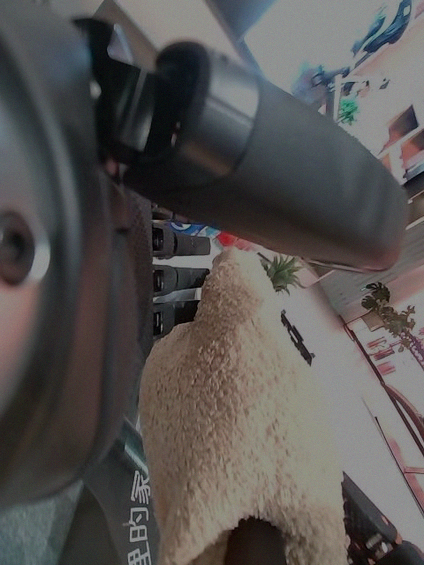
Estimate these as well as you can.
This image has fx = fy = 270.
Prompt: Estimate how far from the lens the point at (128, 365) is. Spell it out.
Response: Seven centimetres

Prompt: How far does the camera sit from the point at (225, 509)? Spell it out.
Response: Eight centimetres

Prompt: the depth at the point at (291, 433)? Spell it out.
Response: Nine centimetres

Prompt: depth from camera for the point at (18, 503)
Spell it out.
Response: Four centimetres

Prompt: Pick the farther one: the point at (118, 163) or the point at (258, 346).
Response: The point at (258, 346)

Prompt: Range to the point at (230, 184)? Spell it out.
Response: Six centimetres

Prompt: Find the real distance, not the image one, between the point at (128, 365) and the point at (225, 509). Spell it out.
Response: Five centimetres

